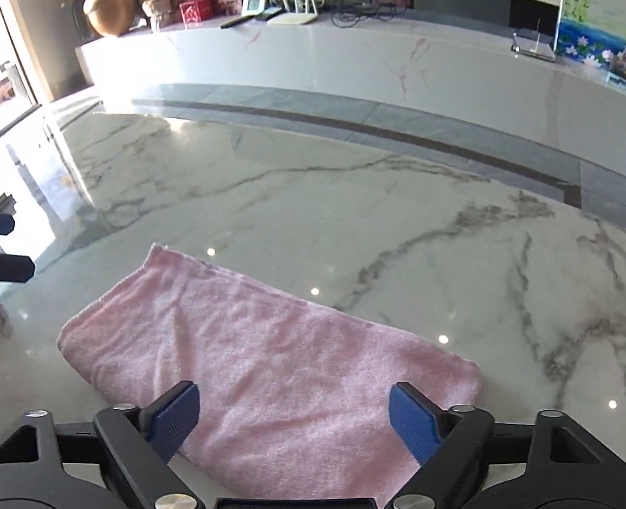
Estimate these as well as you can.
Question: The long white counter at (x=353, y=67) is how far from the camera?
Answer: 143.6 centimetres

Question: distance camera point (x=552, y=197)
Answer: 105.3 centimetres

Question: When you look at this picture and think about how far things are from the camera, which would you say is nearer, point (x=313, y=143) or point (x=582, y=146)?
Answer: point (x=313, y=143)

Question: Work out how far point (x=221, y=424) is from the camera's viewpoint.
Answer: 26.1 centimetres

Question: how about point (x=516, y=224), is it farther than 60 centimetres from the camera
True or false?
Answer: false

Question: Which of these two is further from the camera: point (x=433, y=42), point (x=153, y=55)?
Answer: point (x=153, y=55)

Question: How far apart are point (x=516, y=224) and the long white counter at (x=353, y=67) in real space, point to point?
Answer: 123.1 centimetres

